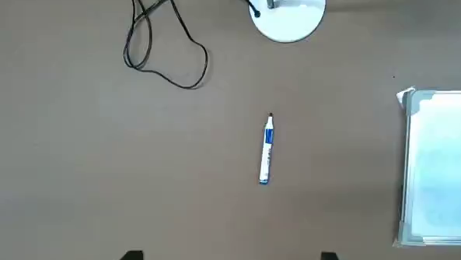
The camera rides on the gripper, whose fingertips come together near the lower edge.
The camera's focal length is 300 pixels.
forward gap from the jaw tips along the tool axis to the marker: 43.0 cm.
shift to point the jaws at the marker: 3.6 cm to the right and 5.3 cm up.
